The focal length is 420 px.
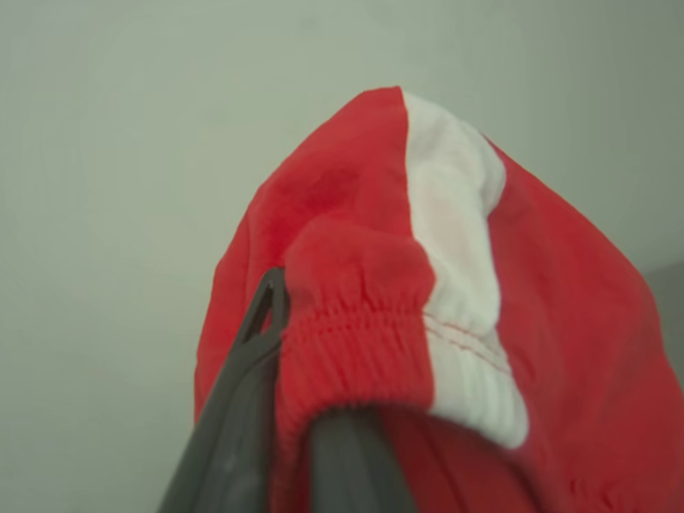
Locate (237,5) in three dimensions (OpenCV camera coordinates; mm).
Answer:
(-106, -254, 425)

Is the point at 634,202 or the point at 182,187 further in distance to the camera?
the point at 634,202

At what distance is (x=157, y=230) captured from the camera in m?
0.48

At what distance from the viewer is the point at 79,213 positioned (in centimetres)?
45.1

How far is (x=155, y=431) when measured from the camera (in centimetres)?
55.6

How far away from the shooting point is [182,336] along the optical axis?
0.52m

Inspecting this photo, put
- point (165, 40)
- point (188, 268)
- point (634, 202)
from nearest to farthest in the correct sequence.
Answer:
point (165, 40)
point (188, 268)
point (634, 202)

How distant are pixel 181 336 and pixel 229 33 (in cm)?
35.5

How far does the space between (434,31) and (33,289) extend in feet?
1.78

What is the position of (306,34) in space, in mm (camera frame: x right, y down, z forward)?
(-37, -233, 448)

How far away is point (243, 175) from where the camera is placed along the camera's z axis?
47.8cm

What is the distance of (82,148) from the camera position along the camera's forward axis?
432 mm

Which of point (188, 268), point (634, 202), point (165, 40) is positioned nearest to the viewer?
point (165, 40)

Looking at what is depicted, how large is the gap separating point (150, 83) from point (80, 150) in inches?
4.11

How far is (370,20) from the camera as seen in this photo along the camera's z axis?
0.46 meters

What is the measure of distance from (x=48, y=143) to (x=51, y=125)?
0.02 meters

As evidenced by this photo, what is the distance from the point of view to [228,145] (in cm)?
46.5

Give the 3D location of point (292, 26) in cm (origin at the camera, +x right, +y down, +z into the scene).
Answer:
(-5.2, -24.0, 44.2)

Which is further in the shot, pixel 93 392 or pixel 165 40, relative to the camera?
pixel 93 392

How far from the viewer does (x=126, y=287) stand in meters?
0.49

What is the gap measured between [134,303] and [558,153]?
0.56 m

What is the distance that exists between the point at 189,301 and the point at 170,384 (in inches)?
4.87
